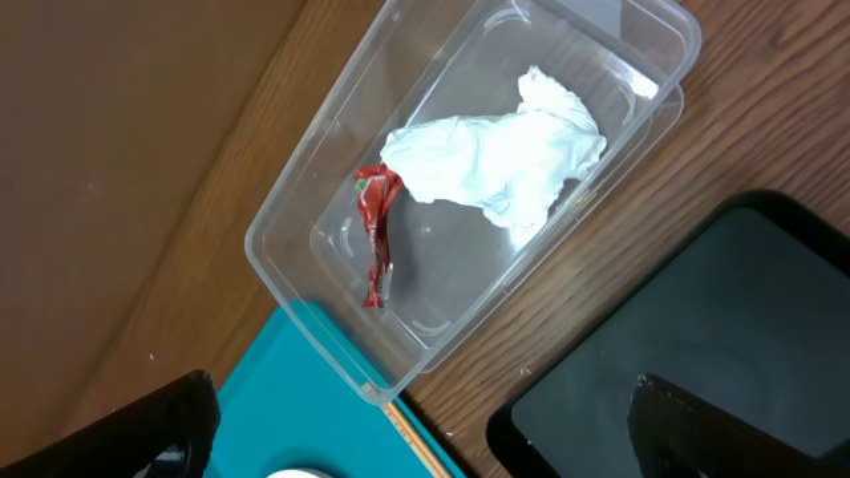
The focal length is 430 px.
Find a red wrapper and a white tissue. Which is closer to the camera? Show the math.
Red wrapper: pixel (379, 185), depth ≈ 39.6 cm
White tissue: pixel (494, 163), depth ≈ 33.6 cm
Depths: 33.6 < 39.6
Closer to the camera: white tissue
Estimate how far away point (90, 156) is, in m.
0.42
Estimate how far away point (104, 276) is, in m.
0.55
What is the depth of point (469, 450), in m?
0.40
